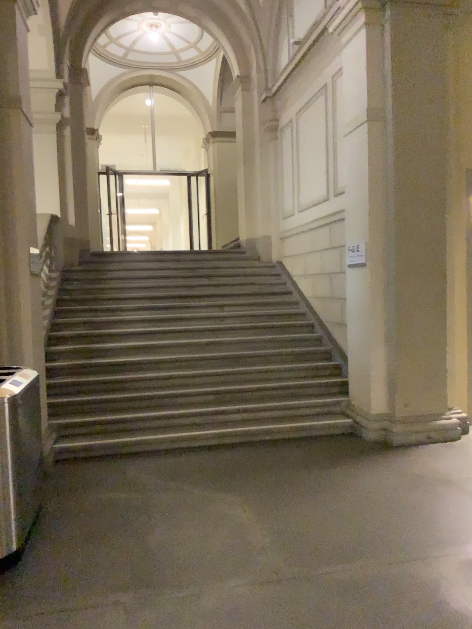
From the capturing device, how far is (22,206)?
177 inches

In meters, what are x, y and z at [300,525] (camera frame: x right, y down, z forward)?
(0.40, 1.37, 3.36)

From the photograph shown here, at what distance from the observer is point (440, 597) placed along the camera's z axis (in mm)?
2578

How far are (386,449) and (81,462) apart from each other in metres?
2.74

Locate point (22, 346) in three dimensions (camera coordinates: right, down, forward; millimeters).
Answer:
(-1856, 292, 4523)

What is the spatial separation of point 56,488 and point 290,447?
2.09 m

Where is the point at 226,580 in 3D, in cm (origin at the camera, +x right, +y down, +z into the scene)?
(-6, 142, 279)

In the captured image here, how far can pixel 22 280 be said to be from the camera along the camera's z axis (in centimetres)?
447

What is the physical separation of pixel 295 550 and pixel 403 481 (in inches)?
52.2

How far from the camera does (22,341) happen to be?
4.52m

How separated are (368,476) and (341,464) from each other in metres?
0.33

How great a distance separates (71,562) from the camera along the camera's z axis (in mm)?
2986

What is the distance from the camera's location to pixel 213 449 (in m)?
4.86

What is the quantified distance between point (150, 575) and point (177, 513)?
73cm

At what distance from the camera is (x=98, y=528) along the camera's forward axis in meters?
3.40

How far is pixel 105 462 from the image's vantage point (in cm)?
463

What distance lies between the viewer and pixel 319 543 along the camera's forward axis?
3133 mm
